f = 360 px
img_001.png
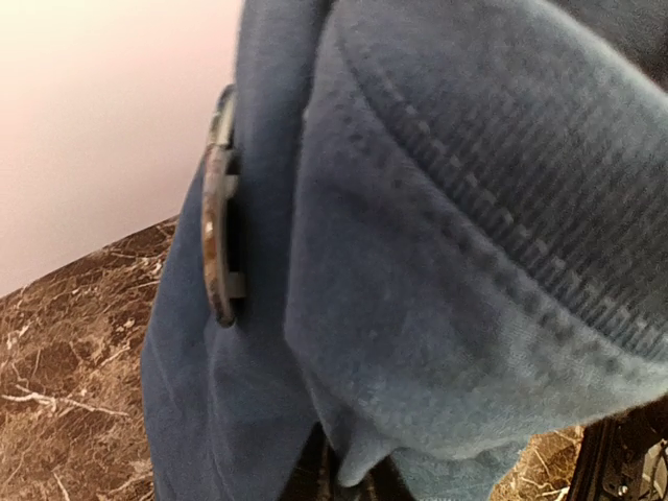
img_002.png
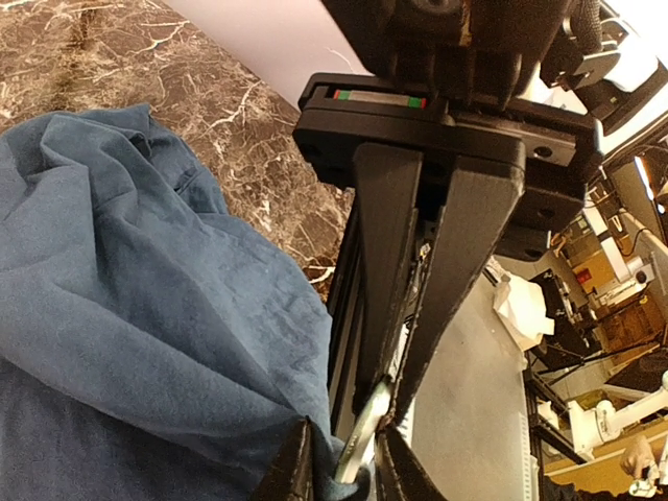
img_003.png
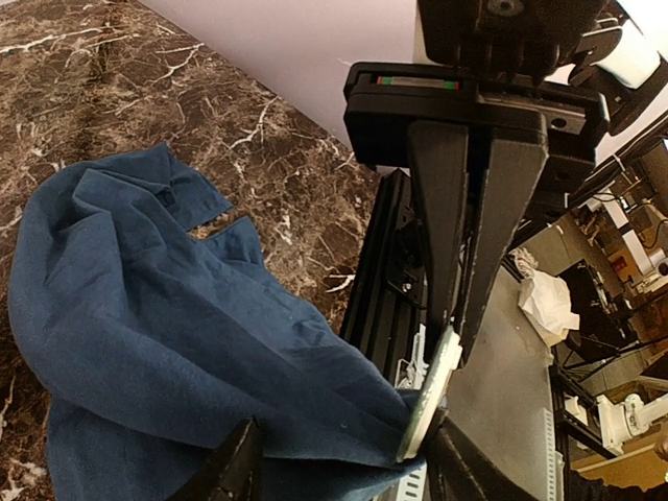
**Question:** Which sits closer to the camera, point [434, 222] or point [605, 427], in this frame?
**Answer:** point [434, 222]

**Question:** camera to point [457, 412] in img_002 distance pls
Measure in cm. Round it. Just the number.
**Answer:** 45

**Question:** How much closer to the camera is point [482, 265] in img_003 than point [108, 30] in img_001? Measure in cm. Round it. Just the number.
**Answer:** 24

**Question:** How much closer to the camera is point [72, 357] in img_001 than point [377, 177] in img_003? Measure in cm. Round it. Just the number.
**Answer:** 30

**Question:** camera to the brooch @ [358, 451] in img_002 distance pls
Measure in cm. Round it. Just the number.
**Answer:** 7

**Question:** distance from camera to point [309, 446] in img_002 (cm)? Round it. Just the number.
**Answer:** 8

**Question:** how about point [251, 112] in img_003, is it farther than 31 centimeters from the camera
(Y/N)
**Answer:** Y.

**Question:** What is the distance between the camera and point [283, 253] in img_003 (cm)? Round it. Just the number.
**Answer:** 40

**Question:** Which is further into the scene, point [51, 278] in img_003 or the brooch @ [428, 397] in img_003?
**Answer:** point [51, 278] in img_003

